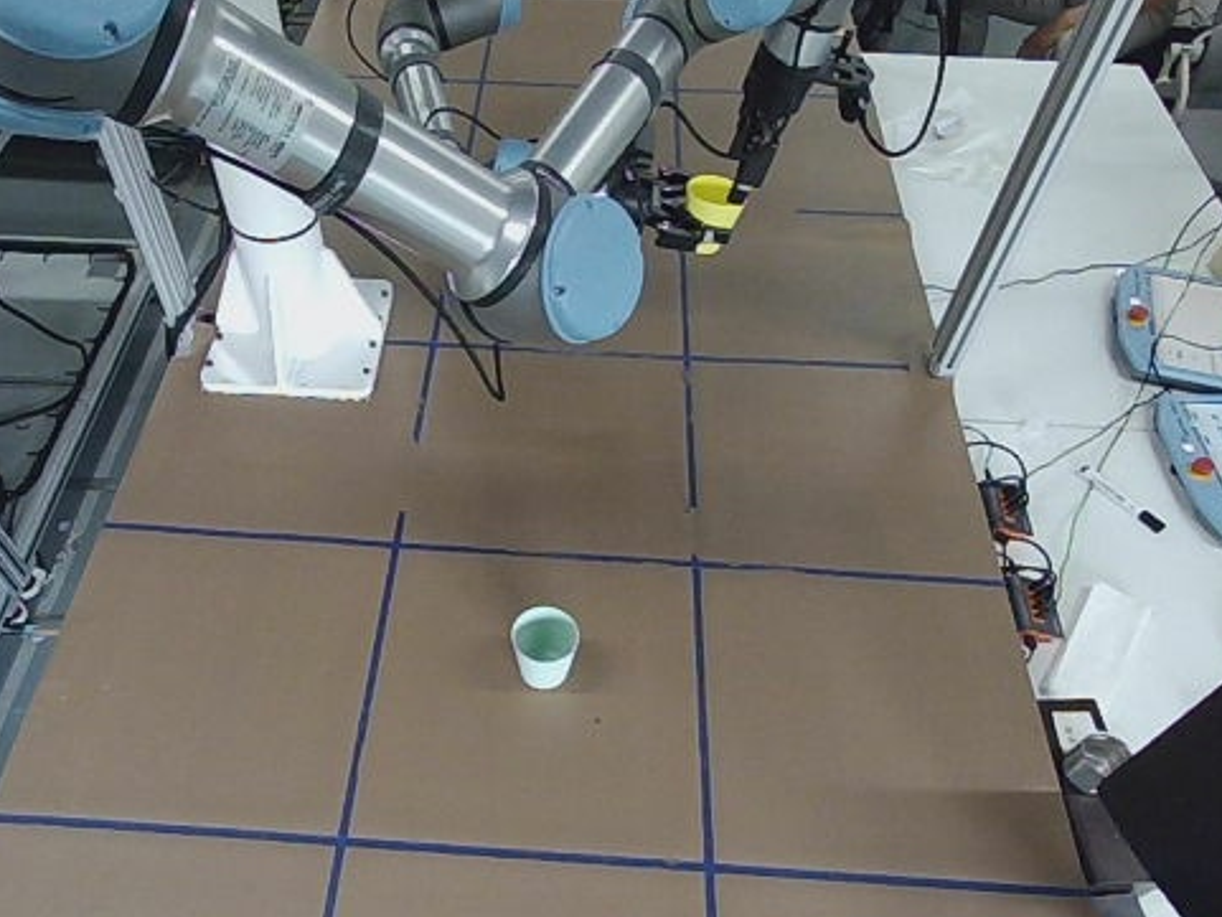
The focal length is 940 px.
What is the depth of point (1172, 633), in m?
1.295
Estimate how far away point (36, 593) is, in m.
2.200
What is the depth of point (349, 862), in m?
1.011
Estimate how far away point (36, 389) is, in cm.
244.7
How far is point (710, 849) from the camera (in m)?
1.023
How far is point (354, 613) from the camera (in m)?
1.197
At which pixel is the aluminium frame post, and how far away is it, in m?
(1103, 34), 1.019 m
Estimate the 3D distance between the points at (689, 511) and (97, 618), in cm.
78.9
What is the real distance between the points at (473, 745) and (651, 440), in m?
0.540
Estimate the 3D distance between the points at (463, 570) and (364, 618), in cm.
14.3
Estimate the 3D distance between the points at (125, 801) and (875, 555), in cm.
98.0
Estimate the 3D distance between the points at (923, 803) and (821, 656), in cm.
20.7
